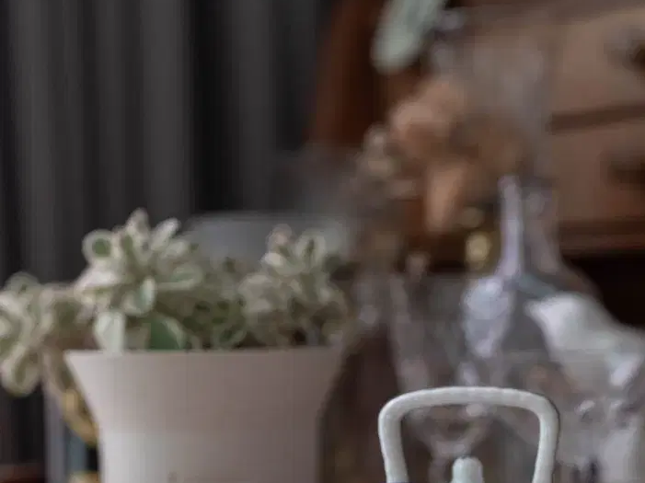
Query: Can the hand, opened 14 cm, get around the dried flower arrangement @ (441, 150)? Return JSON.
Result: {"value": true}
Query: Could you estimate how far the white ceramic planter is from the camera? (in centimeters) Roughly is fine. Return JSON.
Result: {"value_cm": 80}
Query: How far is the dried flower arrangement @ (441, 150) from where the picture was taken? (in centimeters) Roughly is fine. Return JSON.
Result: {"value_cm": 105}
